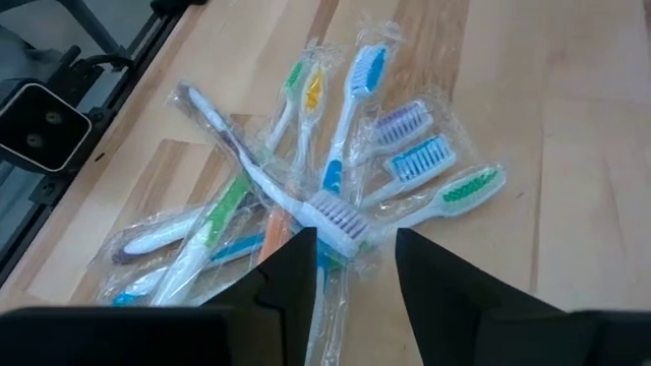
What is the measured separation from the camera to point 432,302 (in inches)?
3.03

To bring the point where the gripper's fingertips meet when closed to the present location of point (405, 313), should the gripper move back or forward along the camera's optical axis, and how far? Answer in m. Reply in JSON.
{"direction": "forward", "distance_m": 0.026}

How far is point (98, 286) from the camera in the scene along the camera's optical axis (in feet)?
0.58

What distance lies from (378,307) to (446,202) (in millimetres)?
53

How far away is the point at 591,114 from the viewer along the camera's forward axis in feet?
0.51

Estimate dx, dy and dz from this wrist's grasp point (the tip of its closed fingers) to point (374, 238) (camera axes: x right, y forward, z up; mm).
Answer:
(12, 43, -6)

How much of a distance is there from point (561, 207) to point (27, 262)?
289 mm

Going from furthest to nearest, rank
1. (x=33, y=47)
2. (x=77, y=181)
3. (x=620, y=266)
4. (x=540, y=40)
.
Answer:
(x=33, y=47), (x=77, y=181), (x=540, y=40), (x=620, y=266)

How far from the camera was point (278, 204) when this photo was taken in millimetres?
150

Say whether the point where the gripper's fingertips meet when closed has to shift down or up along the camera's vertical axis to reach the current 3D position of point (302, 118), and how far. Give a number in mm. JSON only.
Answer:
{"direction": "up", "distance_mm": 53}

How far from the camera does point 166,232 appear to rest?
17.7 centimetres

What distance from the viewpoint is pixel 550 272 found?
0.13 metres

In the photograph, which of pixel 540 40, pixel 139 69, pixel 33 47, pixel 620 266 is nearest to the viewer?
pixel 620 266

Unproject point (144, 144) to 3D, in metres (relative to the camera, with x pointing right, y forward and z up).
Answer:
(-0.122, 0.221, 0.026)

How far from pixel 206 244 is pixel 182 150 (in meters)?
0.08

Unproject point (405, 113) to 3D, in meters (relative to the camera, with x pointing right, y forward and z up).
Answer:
(0.038, 0.159, 0.034)

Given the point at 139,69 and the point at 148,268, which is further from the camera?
the point at 139,69

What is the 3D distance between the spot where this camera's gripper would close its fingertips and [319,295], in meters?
0.05

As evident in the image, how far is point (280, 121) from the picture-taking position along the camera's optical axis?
200 mm

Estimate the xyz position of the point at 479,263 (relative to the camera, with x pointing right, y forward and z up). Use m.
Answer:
(0.064, 0.137, -0.033)

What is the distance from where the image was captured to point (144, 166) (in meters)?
0.21

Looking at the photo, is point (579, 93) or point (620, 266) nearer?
point (620, 266)

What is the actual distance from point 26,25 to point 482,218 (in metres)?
0.87

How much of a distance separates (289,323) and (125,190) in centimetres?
18.6

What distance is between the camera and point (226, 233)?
163mm

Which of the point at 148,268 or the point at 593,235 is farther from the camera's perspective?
the point at 148,268

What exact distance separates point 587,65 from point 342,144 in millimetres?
132
